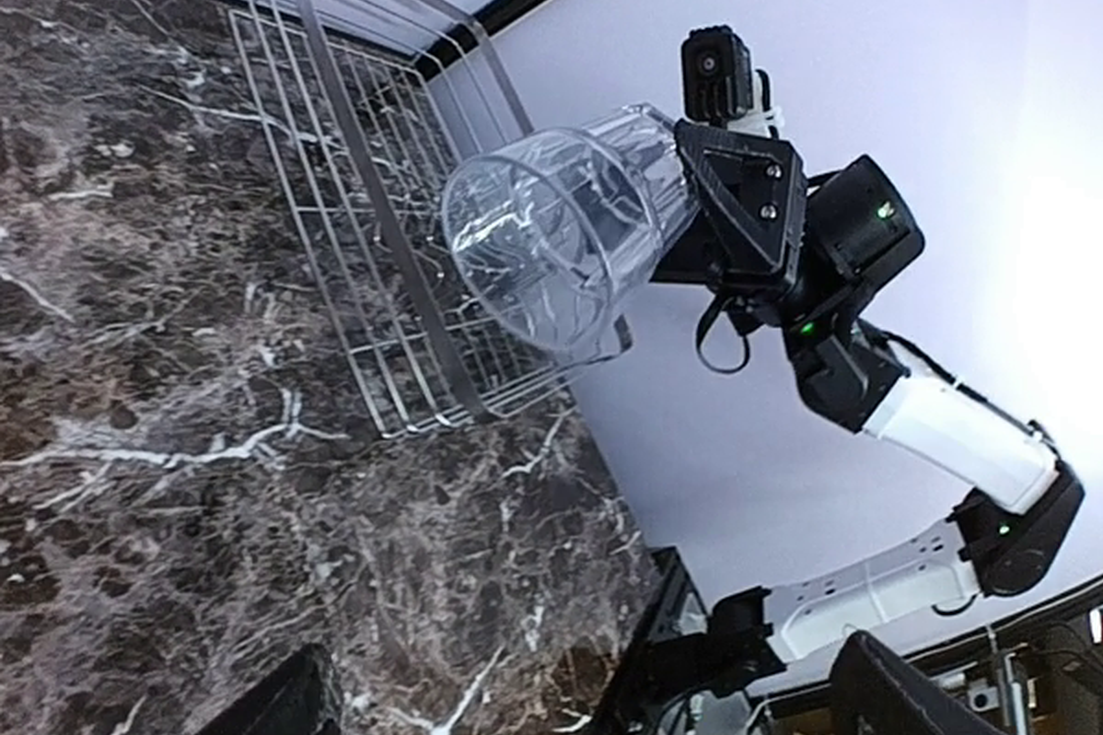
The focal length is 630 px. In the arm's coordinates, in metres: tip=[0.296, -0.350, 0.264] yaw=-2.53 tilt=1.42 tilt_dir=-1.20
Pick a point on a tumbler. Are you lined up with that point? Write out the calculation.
Tumbler: pixel (553, 251)
Where the gripper would land, going straight down: (93, 719)
Offset right in the picture ≈ 0.012 m
Offset up in the picture ≈ 0.160 m
Picture right, in the arm's axes = (cos(yaw), sin(yaw)) = (cos(-2.53), sin(-2.53)) = (-0.819, -0.574)
Picture up, in the arm's axes = (-sin(yaw), cos(yaw)) = (0.574, -0.819)
Move = offset right × picture right + offset up × picture up = 0.012 × (-0.819, -0.574) + 0.160 × (0.574, -0.819) = (0.082, -0.138) m
Target = tip + move = (0.296, -0.350) + (0.082, -0.138) = (0.378, -0.488) m
Distance to move = √(0.082² + (-0.138)²) = 0.161 m
Lined up (within 0.02 m)? 0.161 ≥ 0.02, so no
